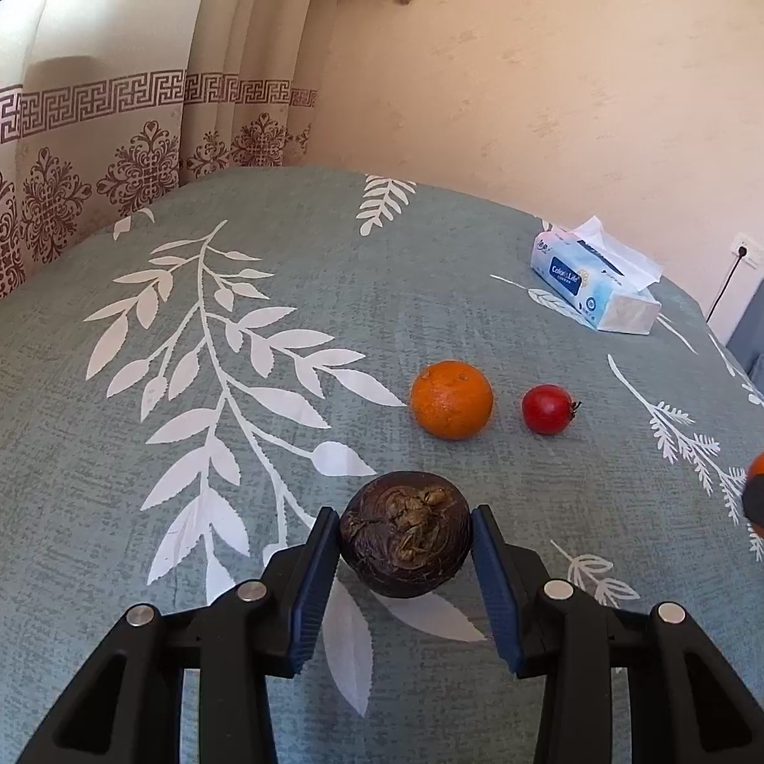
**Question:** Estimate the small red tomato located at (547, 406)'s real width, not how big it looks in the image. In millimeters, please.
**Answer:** I'd put it at 29 millimeters.

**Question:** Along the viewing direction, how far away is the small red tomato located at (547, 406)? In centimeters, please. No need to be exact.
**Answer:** Roughly 20 centimeters from the viewpoint.

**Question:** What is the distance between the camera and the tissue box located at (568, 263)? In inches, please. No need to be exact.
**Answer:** Depth: 13 inches.

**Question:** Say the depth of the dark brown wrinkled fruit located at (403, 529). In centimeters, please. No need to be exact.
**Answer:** It's roughly 11 centimeters from the lens.

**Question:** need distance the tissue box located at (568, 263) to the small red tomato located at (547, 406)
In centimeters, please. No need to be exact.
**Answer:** It comes to 21 centimeters.

